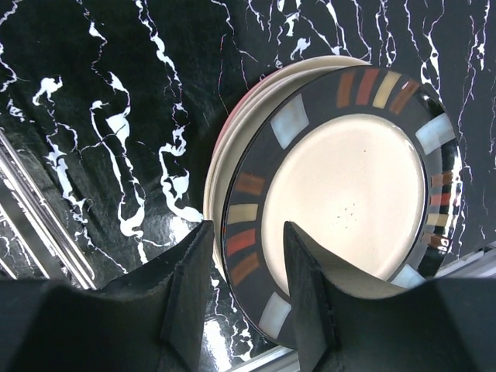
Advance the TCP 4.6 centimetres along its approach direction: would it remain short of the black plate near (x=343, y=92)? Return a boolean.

True

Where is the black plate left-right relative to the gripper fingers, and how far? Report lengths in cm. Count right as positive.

+6.5

